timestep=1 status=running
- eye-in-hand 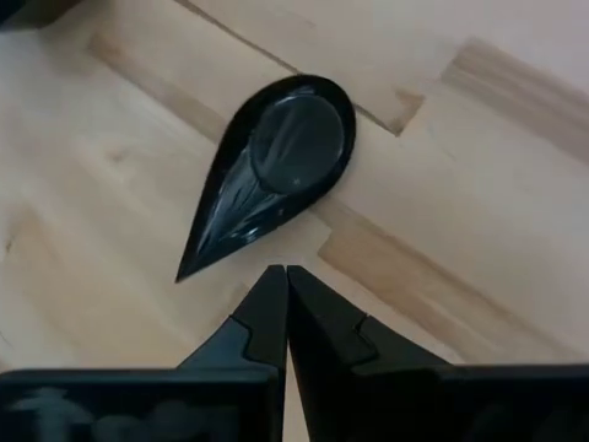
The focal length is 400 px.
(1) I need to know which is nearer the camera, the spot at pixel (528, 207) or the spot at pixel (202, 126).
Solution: the spot at pixel (528, 207)
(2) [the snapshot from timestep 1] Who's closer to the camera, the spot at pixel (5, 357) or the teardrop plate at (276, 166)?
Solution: the teardrop plate at (276, 166)
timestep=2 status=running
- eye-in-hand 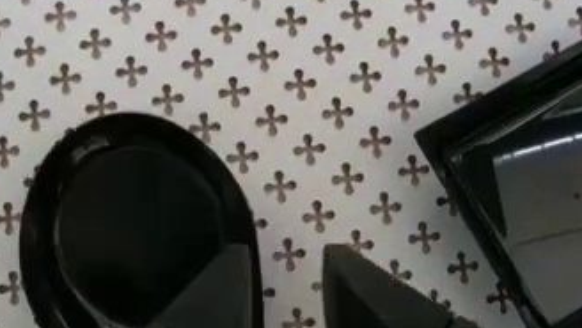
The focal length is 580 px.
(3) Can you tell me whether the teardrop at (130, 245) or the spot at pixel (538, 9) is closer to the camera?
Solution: the teardrop at (130, 245)
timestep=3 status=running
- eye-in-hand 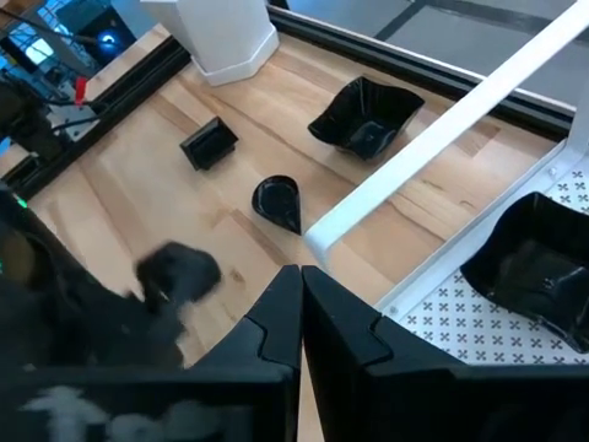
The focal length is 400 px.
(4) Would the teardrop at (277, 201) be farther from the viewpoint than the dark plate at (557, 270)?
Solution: yes
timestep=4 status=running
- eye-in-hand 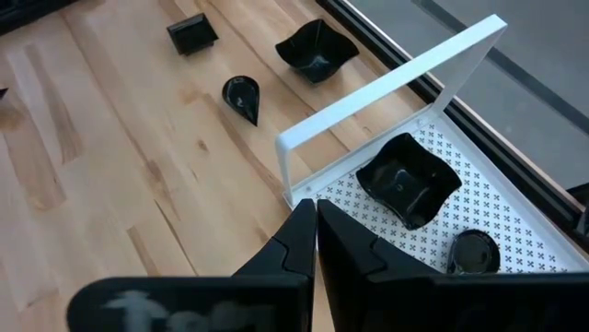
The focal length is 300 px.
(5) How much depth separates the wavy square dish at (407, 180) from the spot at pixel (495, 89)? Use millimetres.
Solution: 1068 millimeters
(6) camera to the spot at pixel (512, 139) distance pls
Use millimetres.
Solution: 1316 millimeters
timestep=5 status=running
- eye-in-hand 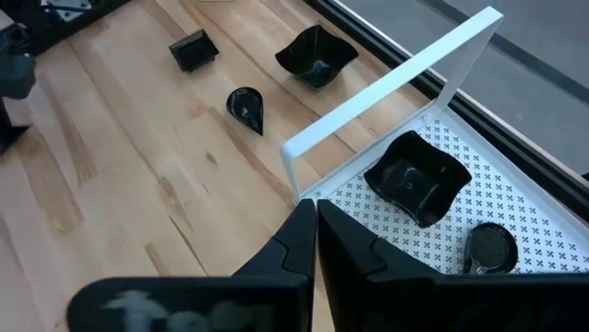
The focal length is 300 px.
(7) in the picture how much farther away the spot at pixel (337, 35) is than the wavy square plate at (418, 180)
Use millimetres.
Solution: 109 millimeters
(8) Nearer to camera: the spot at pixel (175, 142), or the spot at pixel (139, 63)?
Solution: the spot at pixel (175, 142)
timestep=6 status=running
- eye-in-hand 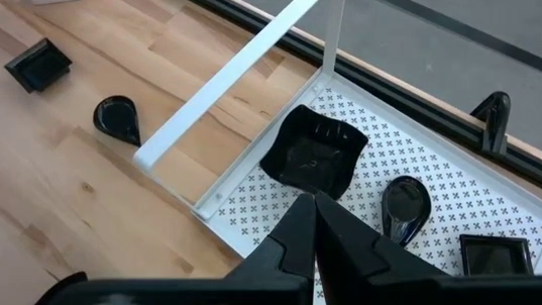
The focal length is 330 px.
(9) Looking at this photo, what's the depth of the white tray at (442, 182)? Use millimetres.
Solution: 345 millimeters
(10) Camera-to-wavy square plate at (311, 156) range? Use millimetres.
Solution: 363 millimeters
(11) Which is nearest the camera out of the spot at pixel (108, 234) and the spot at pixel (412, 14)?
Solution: the spot at pixel (108, 234)
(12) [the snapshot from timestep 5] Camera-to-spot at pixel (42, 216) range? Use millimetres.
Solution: 387 millimeters
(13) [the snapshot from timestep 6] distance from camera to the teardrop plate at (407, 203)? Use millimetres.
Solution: 329 millimeters
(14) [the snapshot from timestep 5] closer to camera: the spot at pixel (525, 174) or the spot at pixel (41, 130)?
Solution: the spot at pixel (525, 174)
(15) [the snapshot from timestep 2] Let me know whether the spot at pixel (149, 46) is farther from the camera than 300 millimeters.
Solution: no
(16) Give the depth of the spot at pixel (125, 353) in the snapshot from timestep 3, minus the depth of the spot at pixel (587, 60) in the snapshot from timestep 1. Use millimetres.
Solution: 49 millimeters
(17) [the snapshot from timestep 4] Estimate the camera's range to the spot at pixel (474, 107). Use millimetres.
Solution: 1384 millimeters
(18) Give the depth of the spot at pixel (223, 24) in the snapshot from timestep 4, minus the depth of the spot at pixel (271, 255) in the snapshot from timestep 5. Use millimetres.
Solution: 407 millimeters
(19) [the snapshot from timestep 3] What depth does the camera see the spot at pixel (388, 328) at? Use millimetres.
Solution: 71 millimeters
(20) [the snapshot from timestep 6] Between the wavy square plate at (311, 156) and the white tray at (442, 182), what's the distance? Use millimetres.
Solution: 145 millimeters
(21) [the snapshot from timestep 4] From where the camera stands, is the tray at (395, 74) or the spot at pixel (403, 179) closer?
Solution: the tray at (395, 74)
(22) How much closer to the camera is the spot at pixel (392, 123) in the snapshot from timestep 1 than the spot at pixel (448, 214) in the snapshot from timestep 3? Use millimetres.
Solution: 188 millimeters
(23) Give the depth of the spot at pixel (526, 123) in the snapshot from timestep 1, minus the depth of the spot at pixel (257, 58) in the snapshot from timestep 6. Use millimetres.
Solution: -90 millimeters
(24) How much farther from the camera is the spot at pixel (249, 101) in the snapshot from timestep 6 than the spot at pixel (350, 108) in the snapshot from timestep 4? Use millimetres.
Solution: 181 millimeters
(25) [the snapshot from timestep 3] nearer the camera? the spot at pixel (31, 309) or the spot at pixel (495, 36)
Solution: the spot at pixel (31, 309)
